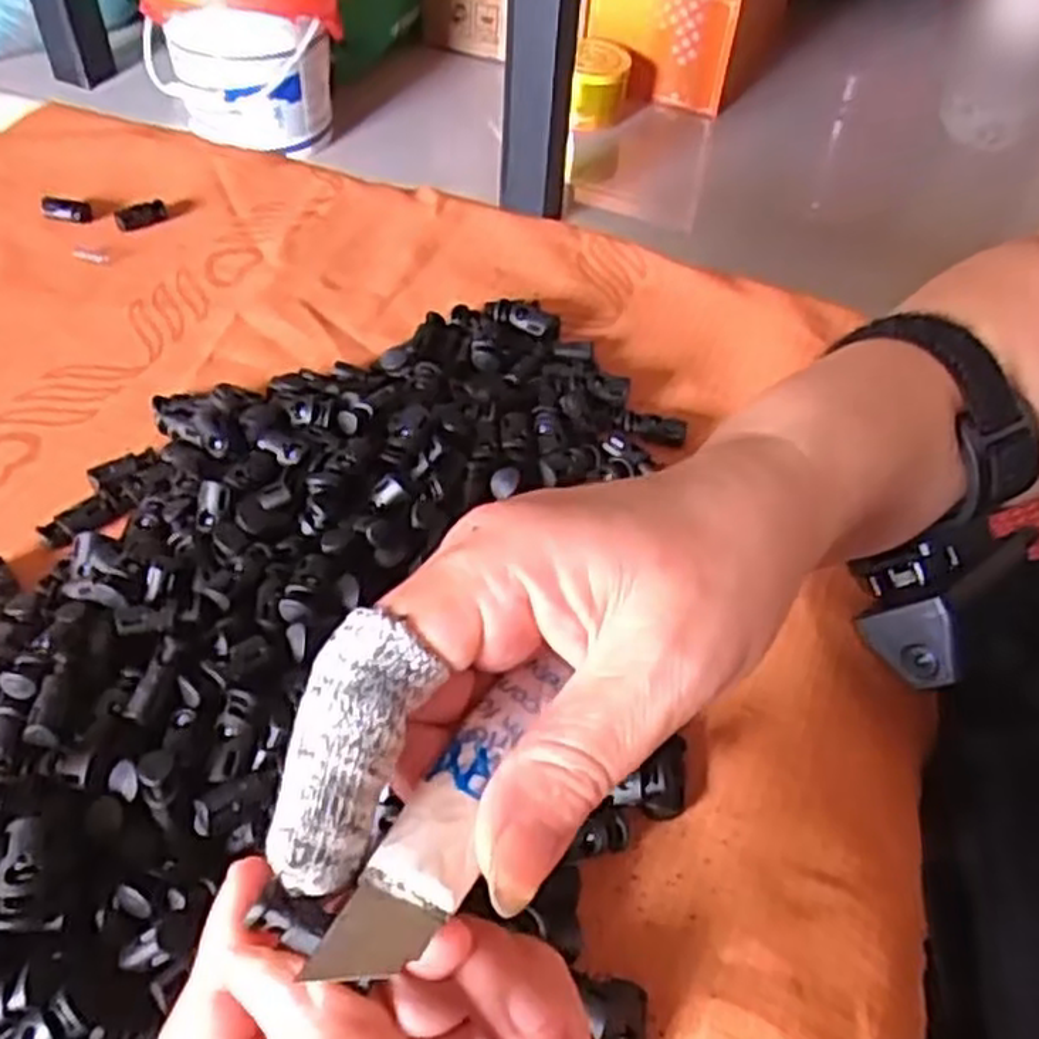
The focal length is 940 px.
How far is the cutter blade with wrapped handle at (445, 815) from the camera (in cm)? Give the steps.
Opposite edges: (563, 660), (348, 982)
Physical size ≈ 8.0 cm
Apparent size = sqrt((563 - 348)^2 + (982 - 660)^2) = 387 px
Depth = focal length * physical size / apparent size = 940 * 8.0 / 387 = 19.4 cm
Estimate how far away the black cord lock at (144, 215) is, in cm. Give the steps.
Opposite edges: (115, 222), (168, 209)
Physical size ≈ 2.9 cm
Apparent size = sqrt((168 - 115)^2 + (222 - 209)^2) = 55 px
Depth = focal length * physical size / apparent size = 940 * 2.9 / 55 = 49.6 cm
